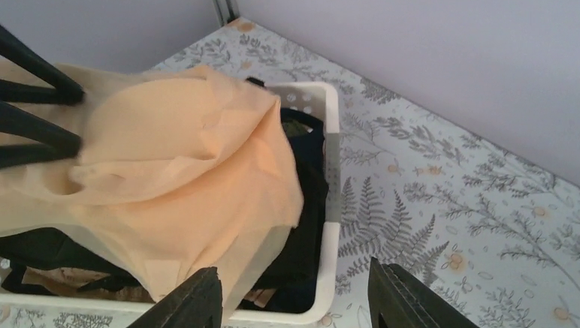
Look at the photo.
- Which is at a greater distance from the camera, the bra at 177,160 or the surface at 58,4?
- The surface at 58,4.
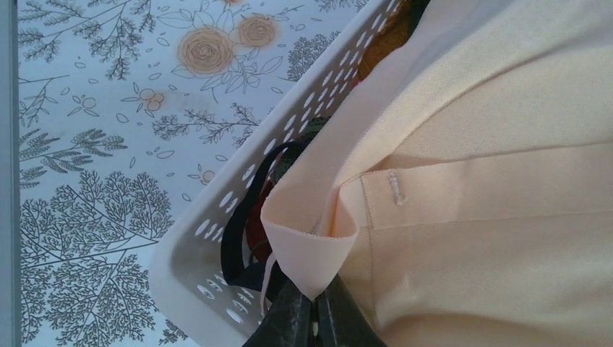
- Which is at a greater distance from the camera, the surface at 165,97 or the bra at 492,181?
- The surface at 165,97.
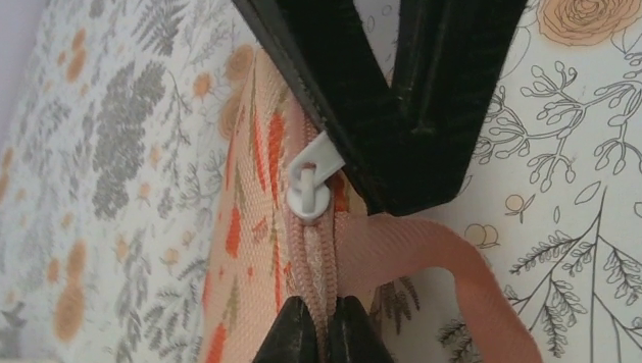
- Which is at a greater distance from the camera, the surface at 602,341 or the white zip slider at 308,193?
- The surface at 602,341.
